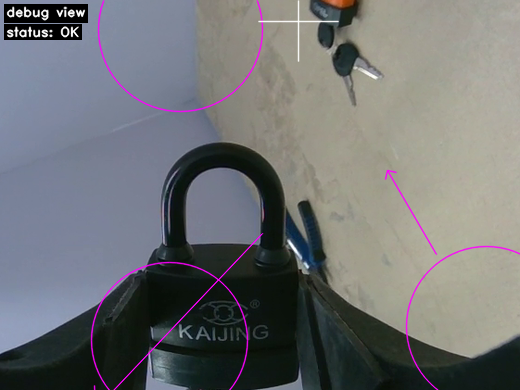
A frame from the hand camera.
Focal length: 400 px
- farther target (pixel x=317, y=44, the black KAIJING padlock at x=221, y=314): Pixel x=317, y=44
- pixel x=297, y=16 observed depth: 44 centimetres
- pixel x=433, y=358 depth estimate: 7 centimetres
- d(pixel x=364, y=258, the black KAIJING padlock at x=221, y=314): 42 centimetres
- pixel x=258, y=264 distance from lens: 14 centimetres
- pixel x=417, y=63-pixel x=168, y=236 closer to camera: Pixel x=168, y=236
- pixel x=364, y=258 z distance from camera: 53 centimetres
